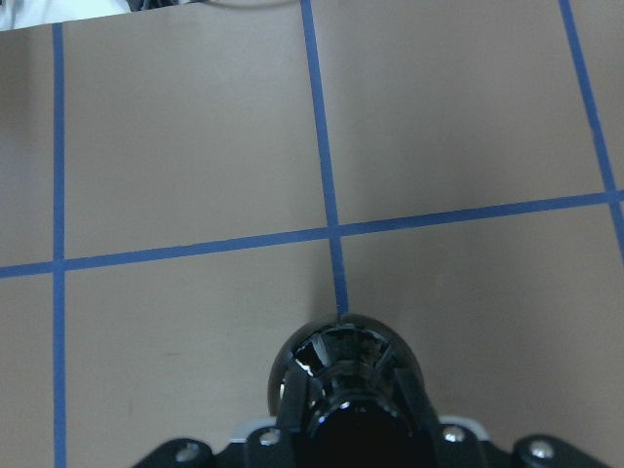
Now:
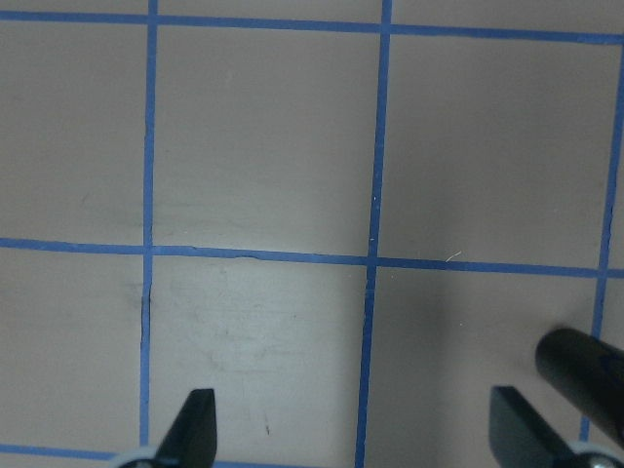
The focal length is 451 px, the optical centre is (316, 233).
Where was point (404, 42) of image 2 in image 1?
out of view
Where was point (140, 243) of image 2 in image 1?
out of view
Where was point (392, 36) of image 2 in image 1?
[621, 205]
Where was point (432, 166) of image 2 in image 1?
out of view
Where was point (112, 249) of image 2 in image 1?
out of view
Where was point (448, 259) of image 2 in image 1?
out of view
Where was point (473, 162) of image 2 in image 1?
out of view
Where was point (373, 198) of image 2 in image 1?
out of view
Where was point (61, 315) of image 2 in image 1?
out of view
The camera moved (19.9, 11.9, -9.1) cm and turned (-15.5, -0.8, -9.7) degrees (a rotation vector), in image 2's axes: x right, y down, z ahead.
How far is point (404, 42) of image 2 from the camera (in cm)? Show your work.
Same point in image 1: out of view, so can't triangulate
Depth: about 45.9 cm
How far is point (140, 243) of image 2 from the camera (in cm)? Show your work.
Same point in image 1: out of view, so can't triangulate
Depth: about 48.4 cm
